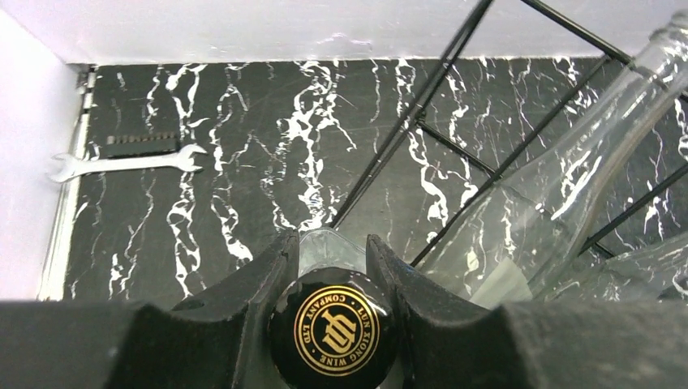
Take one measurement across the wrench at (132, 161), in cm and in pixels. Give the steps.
True size ≈ 14.2 cm
Edges: (62, 167), (192, 157)
Size in pixels = √((192 - 62)² + (167 - 157)²) = 130 px
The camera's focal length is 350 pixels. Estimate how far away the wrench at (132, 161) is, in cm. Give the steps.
Distance = focal length × true size / size in pixels = 350 × 14.2 / 130 = 38.2 cm
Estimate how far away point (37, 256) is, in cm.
38.7
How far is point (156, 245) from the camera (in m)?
0.367
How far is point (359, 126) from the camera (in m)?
0.414
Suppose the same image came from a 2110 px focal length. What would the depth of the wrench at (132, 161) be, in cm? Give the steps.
Distance = focal length × true size / size in pixels = 2110 × 14.2 / 130 = 230.5 cm
